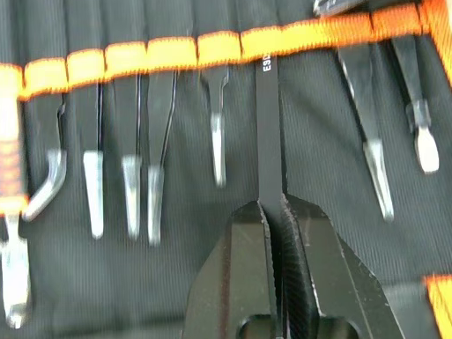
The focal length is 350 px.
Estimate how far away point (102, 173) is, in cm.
11.7
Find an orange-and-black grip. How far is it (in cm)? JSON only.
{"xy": [6, 152], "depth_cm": 11.6}
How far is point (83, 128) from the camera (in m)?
0.119
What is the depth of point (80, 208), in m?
0.116
